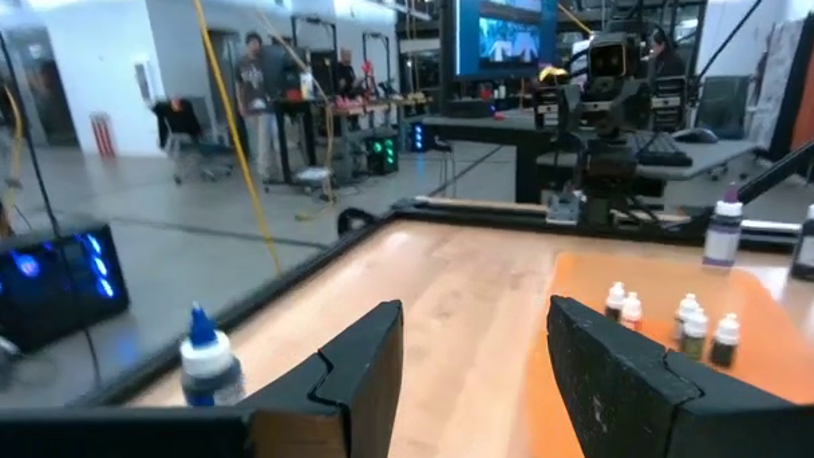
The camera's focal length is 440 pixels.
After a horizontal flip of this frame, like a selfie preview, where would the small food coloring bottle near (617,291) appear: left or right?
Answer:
Left.
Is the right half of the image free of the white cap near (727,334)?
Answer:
No.
